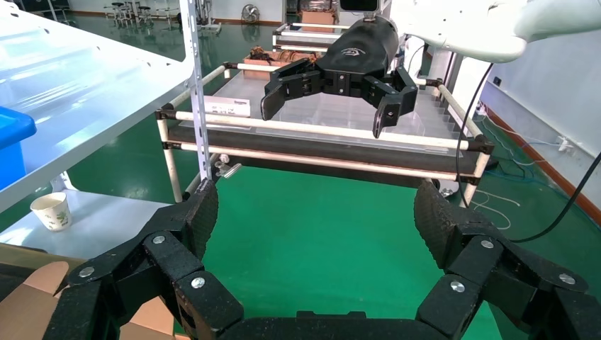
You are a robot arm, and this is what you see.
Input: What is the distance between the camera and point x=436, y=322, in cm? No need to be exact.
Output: ~7 centimeters
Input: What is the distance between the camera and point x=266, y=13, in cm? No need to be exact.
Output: ~443 centimeters
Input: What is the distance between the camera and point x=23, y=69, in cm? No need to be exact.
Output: ~51 centimeters
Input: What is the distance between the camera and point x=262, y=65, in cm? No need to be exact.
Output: ~147 centimeters
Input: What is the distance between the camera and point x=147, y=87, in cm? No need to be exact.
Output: ~52 centimeters
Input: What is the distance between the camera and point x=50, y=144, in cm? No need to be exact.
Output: ~35 centimeters
